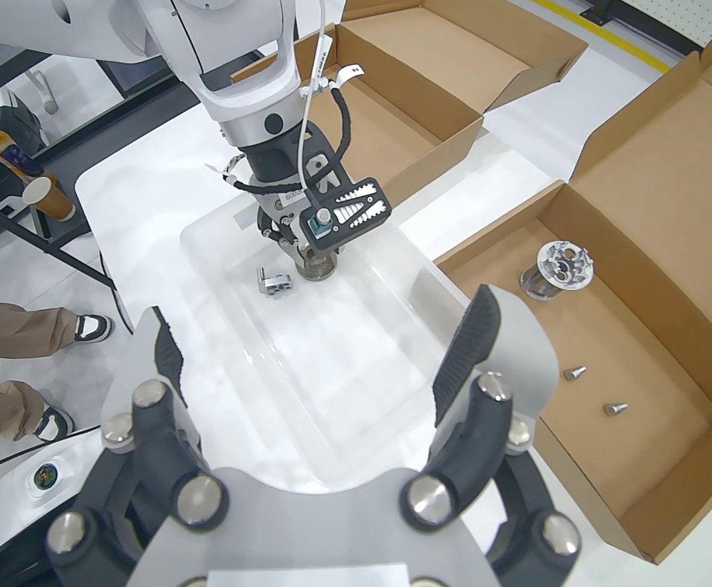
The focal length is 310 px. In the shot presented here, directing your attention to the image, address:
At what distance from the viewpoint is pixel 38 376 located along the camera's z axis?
102.1cm

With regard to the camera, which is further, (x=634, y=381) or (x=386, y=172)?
(x=386, y=172)

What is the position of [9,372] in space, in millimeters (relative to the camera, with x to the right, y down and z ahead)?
(-1321, 314, 1021)

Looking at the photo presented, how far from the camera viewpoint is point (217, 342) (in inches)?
14.43

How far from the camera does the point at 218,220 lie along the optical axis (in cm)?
33.0

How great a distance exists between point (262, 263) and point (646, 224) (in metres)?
0.443

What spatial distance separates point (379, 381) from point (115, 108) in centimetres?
105.1

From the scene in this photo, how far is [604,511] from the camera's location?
0.882 ft

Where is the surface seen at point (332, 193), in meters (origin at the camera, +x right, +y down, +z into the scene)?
(-0.019, -0.074, 0.229)

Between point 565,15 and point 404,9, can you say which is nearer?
point 404,9

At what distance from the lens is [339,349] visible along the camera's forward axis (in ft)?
1.200

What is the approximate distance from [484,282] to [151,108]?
1015mm

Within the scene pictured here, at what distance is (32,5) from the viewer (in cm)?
12.7

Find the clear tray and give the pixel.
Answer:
[204, 240]

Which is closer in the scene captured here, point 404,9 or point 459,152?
point 459,152

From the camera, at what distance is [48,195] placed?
2.104ft

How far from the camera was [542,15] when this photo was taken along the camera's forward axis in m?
1.278

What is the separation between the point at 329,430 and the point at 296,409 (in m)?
0.041
